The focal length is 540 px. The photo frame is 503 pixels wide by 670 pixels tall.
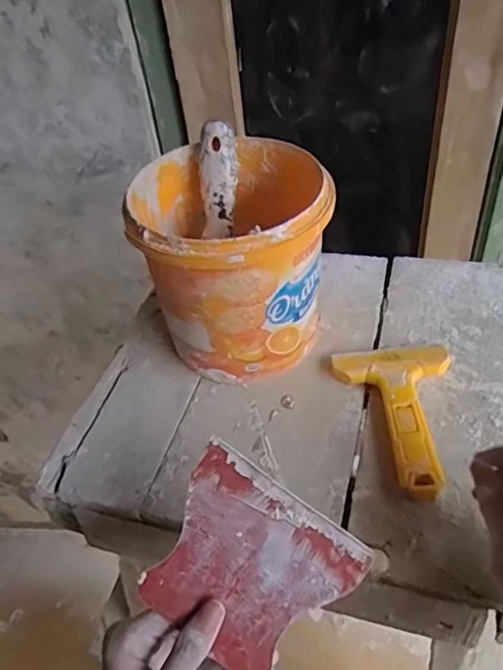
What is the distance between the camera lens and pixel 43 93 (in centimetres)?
70.7

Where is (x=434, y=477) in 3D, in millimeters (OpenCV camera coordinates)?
(133, 104, 395)

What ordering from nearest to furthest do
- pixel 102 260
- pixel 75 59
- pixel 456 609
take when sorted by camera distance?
pixel 456 609
pixel 75 59
pixel 102 260

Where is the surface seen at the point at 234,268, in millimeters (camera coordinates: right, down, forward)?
(-12, -48, 388)

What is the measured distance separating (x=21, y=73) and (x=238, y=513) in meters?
0.634

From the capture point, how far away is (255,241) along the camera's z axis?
38.2 cm

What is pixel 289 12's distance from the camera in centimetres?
60.7

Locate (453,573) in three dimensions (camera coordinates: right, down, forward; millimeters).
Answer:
(134, 159, 360)

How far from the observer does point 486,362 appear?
1.567 ft

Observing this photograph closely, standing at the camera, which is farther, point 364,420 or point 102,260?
point 102,260

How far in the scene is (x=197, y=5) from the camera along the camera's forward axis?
60.1 centimetres

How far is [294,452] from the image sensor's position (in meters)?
0.440

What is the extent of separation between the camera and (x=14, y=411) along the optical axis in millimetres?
1239

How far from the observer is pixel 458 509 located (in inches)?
15.34

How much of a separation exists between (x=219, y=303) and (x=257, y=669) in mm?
247

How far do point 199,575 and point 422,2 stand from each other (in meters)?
0.605

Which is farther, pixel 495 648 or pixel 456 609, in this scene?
pixel 495 648

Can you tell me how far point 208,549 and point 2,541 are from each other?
1469mm

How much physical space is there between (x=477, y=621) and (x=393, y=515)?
8.5cm

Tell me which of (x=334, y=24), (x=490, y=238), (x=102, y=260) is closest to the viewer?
(x=334, y=24)

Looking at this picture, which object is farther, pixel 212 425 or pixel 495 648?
pixel 495 648

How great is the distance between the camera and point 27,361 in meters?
1.087

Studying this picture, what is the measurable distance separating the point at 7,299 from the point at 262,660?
0.829m
